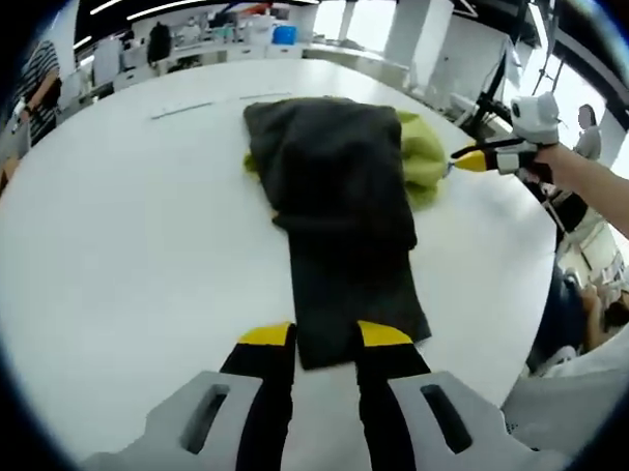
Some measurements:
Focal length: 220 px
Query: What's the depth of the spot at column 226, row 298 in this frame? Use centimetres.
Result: 12.9 centimetres
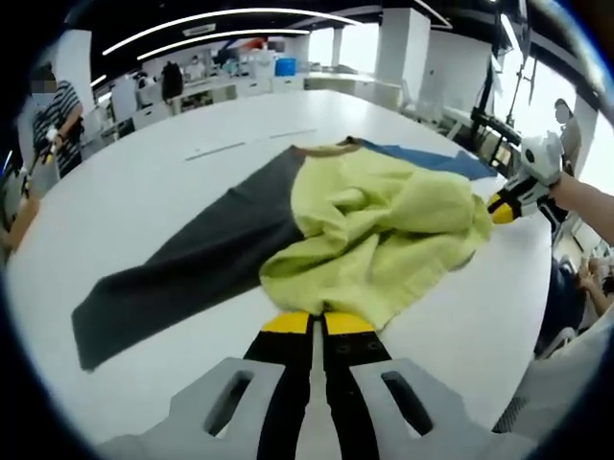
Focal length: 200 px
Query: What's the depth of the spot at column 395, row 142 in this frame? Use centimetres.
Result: 41.1 centimetres
